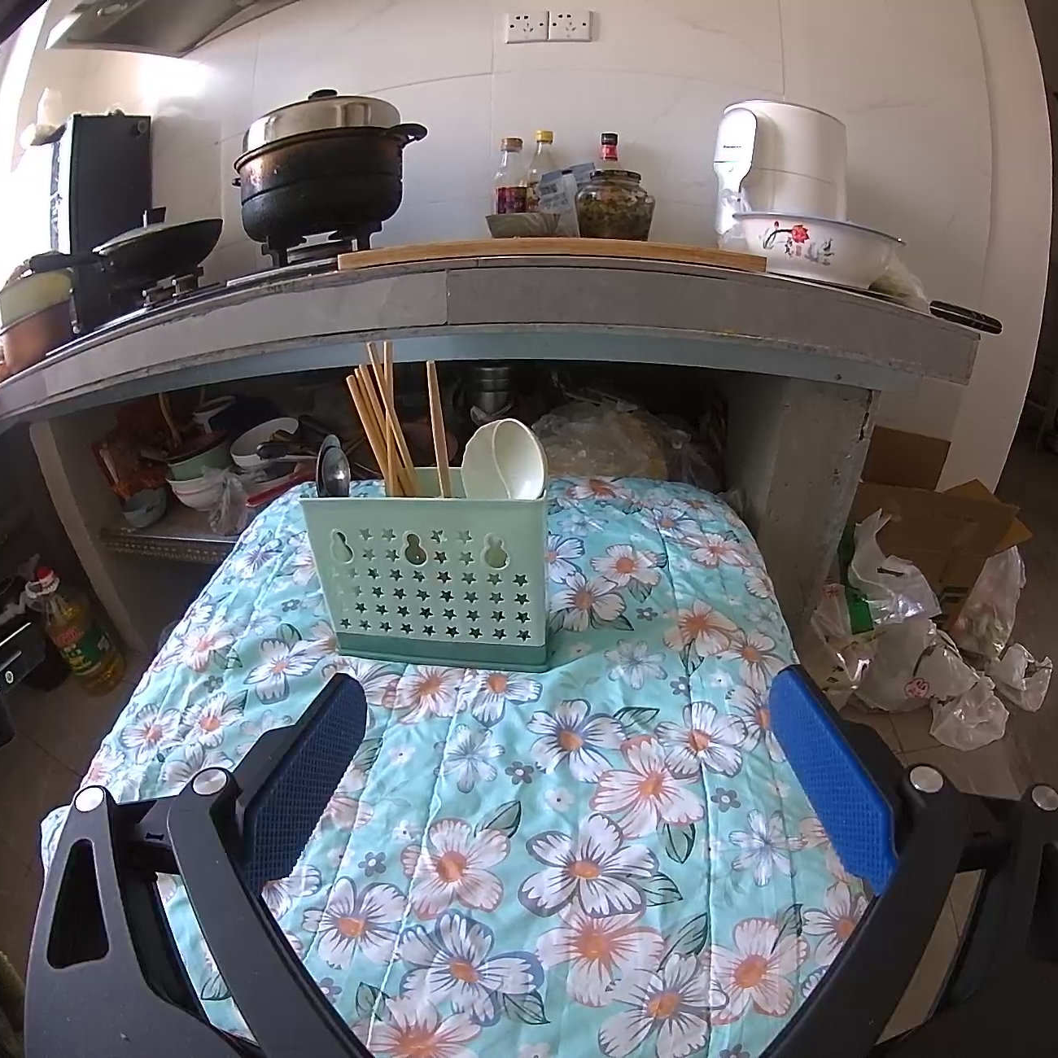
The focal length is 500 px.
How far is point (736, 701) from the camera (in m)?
0.34
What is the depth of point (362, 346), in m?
0.49
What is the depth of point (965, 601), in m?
0.92
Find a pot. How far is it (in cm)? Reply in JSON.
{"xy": [318, 167], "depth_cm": 49.6}
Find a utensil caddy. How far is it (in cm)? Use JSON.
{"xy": [427, 578], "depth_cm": 35.2}
